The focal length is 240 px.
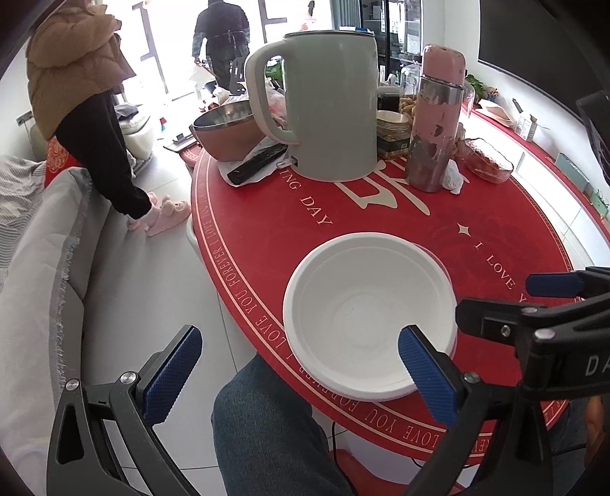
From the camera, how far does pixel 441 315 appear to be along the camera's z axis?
15.3 cm

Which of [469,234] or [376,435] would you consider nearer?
[376,435]

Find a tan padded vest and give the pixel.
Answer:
(72, 65)

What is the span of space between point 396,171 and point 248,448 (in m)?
0.441

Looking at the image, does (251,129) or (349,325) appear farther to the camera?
(251,129)

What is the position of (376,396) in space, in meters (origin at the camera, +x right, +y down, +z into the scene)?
(0.048, 0.085, 0.124)

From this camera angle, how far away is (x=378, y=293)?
0.676ft

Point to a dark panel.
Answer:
(533,45)

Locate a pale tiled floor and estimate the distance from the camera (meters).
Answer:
[160, 267], 0.855 meters

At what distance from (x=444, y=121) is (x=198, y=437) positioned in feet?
2.894

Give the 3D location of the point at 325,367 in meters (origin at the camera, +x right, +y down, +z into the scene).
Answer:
(0.017, 0.070, 0.141)

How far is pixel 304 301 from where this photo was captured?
0.573 feet

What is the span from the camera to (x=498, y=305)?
73mm

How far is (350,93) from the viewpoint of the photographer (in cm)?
25.7

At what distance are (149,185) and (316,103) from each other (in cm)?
145.6

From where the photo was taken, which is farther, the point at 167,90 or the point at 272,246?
the point at 167,90

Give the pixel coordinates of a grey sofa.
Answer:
(42, 267)

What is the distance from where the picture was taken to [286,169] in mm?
385

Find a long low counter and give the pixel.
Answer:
(533,152)

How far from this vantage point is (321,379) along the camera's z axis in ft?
0.442

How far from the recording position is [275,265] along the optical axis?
26.6 cm

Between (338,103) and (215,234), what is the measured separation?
0.249 meters
